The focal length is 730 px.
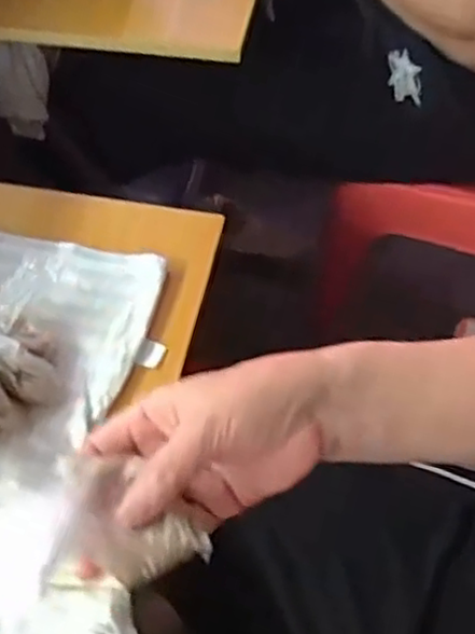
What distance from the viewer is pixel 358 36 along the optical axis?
79.1cm

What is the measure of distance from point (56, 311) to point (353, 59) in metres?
0.45

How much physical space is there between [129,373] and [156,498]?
0.639 feet

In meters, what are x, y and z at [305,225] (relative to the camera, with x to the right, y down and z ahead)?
(0.106, -0.145, 1.213)

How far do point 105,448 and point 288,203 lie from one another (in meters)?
0.88

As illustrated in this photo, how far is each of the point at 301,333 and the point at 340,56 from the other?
473 mm

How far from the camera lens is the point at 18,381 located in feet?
1.57

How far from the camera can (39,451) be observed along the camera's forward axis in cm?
47.0

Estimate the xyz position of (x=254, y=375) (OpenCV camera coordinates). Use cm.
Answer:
(0.8, 3.0, 37.0)

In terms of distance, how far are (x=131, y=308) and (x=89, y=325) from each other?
3.5cm

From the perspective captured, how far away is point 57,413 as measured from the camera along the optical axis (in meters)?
0.49

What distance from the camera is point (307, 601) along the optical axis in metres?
0.49

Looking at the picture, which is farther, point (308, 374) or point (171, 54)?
point (171, 54)

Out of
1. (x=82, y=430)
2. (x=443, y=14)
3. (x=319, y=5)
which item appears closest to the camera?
(x=82, y=430)

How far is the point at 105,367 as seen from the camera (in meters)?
0.51

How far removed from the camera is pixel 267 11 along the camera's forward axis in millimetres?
793

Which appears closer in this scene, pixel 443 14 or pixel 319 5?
pixel 443 14

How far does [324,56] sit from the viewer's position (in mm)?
810

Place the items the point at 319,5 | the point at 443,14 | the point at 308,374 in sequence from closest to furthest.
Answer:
the point at 308,374 < the point at 443,14 < the point at 319,5

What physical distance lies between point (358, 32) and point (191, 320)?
1.323 feet

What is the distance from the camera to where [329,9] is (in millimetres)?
780

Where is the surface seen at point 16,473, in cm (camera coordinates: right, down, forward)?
(-14.3, 10.2, 45.9)

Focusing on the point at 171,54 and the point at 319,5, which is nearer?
the point at 171,54
